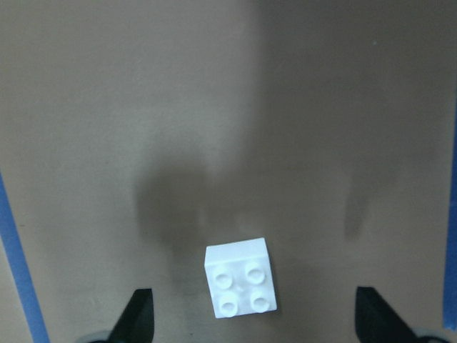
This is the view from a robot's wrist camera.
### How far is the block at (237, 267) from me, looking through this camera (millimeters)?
about 165 millimeters

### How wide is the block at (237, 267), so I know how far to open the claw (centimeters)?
about 3 centimeters

